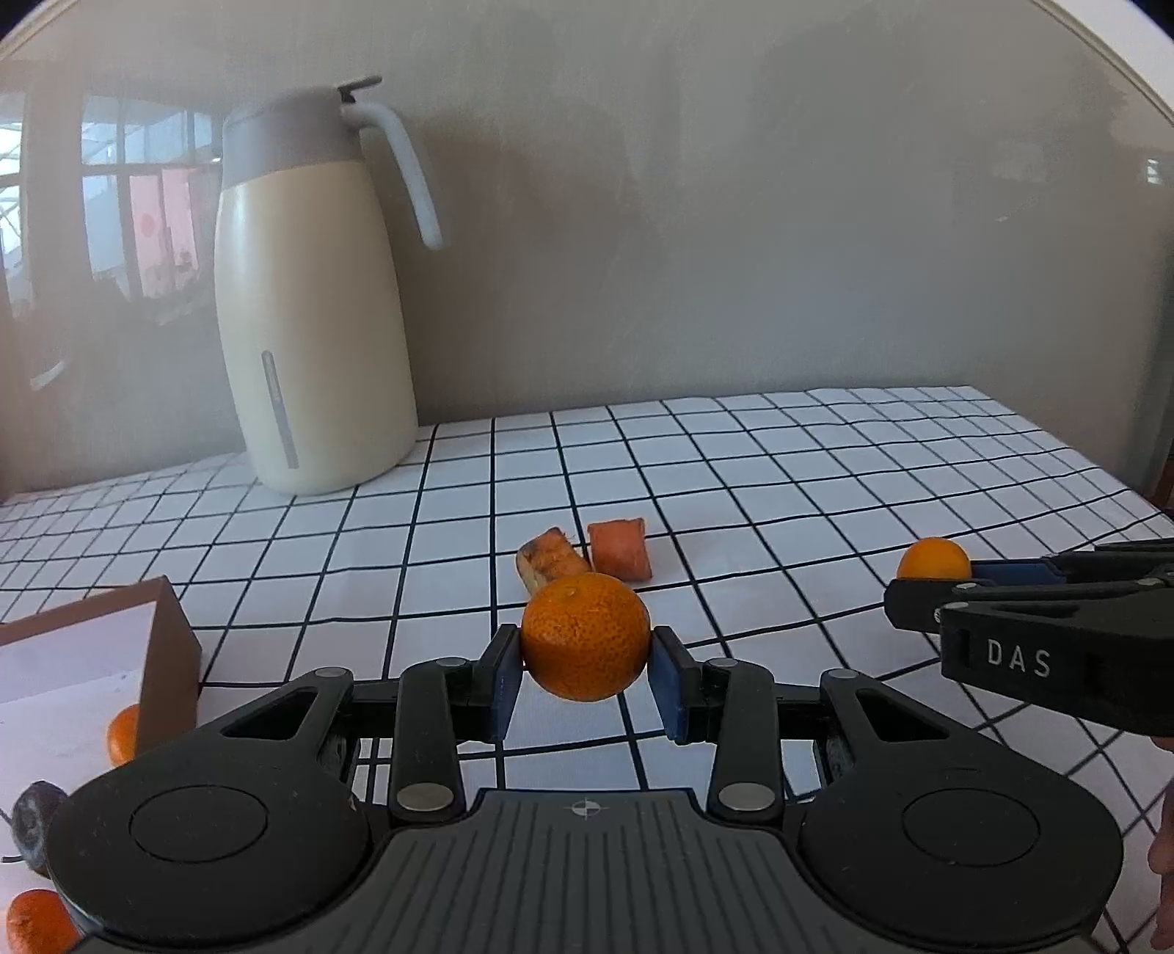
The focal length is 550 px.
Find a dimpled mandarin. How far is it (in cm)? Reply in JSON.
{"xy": [585, 635], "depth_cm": 14.0}
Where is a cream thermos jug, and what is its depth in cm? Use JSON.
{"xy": [312, 294], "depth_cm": 28.7}
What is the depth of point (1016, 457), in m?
0.362
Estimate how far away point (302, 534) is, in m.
0.308
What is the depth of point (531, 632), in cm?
14.6
